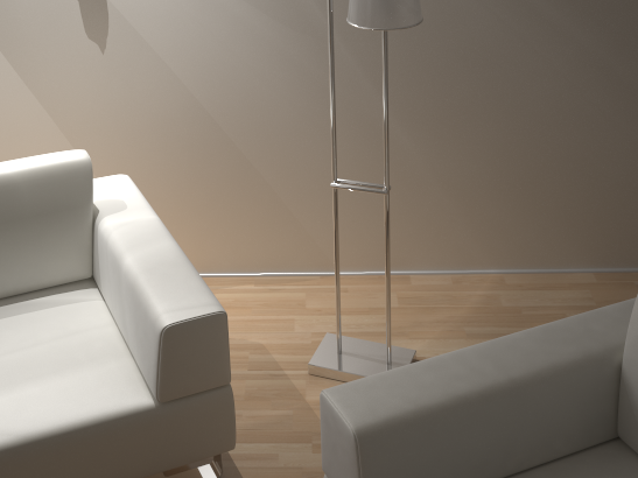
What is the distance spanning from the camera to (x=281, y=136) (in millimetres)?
3534

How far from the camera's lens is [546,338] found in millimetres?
2375

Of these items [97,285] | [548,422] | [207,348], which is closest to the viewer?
[548,422]

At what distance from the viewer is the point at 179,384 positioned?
251cm

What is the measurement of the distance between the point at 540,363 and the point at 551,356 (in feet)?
0.12

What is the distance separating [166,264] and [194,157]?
95cm

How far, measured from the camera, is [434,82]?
11.3 feet

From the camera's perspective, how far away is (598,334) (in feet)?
7.84

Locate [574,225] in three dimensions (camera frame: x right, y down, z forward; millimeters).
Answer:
(882, -56, 3697)

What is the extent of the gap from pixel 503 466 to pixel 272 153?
157cm

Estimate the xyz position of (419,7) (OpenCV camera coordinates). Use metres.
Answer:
(0.27, -0.61, 2.70)

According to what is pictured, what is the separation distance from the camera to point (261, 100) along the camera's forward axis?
11.4 ft

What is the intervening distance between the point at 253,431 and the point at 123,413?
0.62 m

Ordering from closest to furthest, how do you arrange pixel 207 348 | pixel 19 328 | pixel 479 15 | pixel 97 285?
pixel 207 348 < pixel 19 328 < pixel 97 285 < pixel 479 15

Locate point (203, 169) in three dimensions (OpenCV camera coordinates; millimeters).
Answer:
(-401, -236, 3589)

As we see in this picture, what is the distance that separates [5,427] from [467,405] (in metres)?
1.04

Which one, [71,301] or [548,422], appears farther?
[71,301]

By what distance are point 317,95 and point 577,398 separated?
150 cm

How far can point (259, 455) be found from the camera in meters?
2.96

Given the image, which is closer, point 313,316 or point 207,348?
point 207,348

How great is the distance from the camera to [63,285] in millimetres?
2966

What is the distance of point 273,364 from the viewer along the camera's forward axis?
3.32 m

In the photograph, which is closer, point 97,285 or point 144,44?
point 97,285
